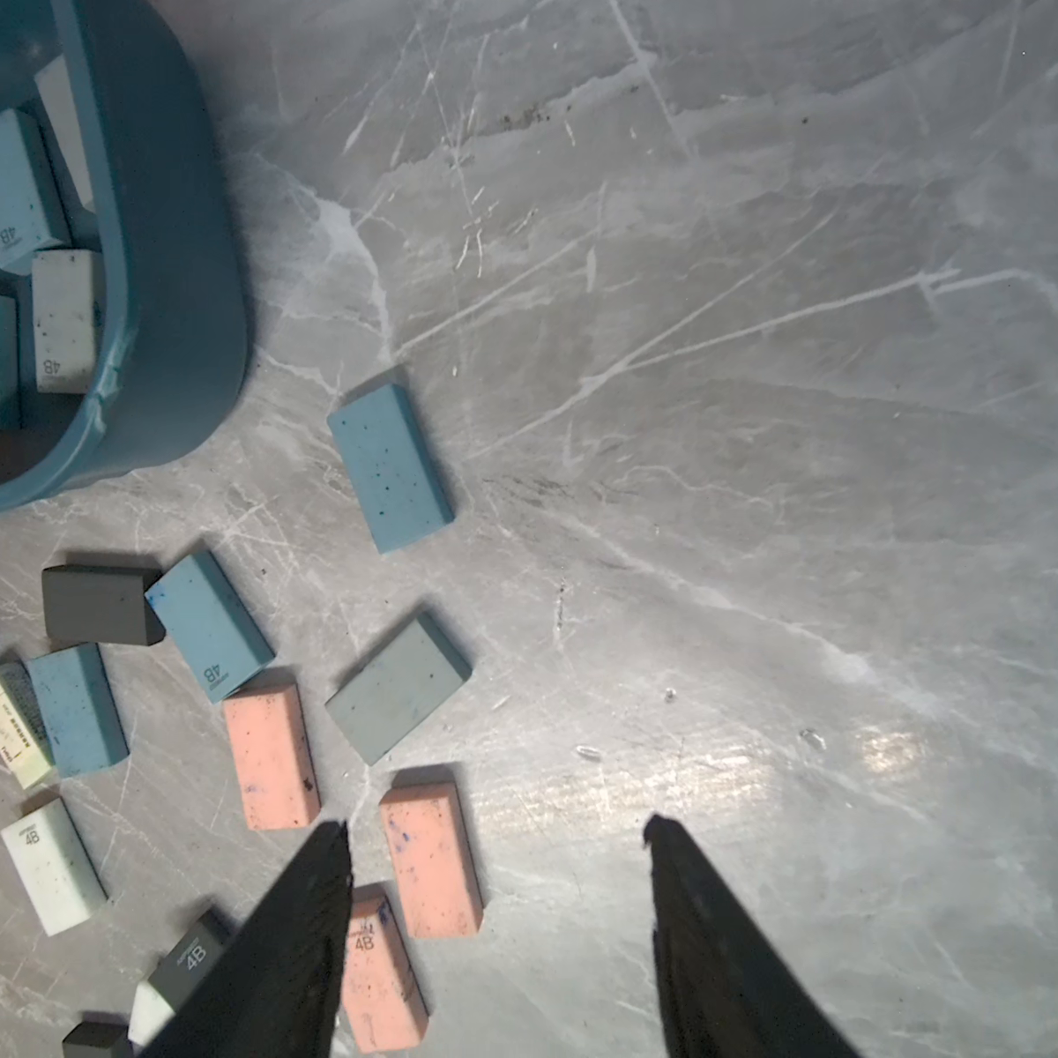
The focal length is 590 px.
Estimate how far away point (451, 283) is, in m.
0.185
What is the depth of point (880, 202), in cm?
15.7
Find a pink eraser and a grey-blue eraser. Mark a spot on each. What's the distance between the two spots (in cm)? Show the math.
Pink eraser: at (421, 809), depth: about 19.2 cm
Grey-blue eraser: at (374, 428), depth: about 18.5 cm
Gap across the image: about 11.5 cm
Depth gap = 19.2 - 18.5 = 0.7 cm
Straight-line distance = sqrt(gap across the image^2 + depth gap^2) = sqrt(11.5^2 + 0.7^2) = 11.5 cm
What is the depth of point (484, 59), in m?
0.177
